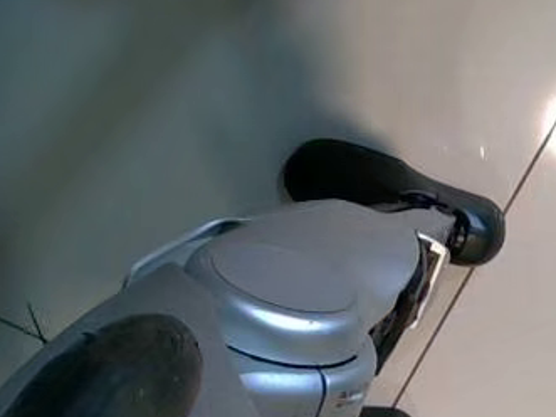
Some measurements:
* **pixel (24, 414)-pixel (331, 323) closer to camera:** pixel (24, 414)
* **pixel (185, 338)-pixel (259, 237) closer to camera:** pixel (185, 338)
* **pixel (395, 27)-pixel (288, 409) closer to camera:** pixel (288, 409)
* **pixel (531, 256) z-depth:** 57.0 centimetres
